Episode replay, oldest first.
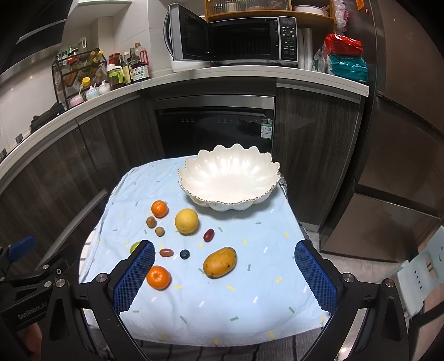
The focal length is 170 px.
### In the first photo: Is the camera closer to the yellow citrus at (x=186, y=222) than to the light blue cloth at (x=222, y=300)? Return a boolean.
False

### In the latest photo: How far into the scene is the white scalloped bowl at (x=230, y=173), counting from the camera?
548 mm.

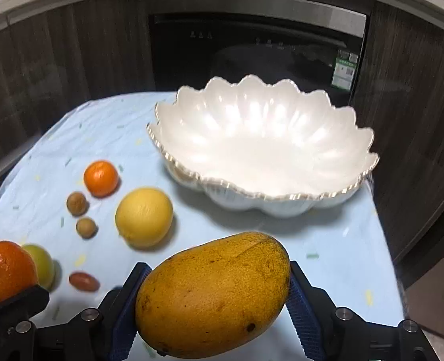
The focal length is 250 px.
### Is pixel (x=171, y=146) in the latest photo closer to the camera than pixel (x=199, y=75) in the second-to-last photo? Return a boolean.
True

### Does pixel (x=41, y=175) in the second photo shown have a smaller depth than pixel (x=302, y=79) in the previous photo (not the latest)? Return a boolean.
True

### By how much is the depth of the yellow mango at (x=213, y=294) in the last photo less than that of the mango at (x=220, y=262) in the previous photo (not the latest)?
213 mm.

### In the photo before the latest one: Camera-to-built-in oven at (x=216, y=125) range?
694 mm.

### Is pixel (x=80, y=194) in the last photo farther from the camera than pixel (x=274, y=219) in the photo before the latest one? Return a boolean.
False

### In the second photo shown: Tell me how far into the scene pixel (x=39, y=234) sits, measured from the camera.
227 mm.

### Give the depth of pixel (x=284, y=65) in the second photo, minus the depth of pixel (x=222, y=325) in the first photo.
273 mm.

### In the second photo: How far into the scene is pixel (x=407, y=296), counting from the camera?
476 mm.

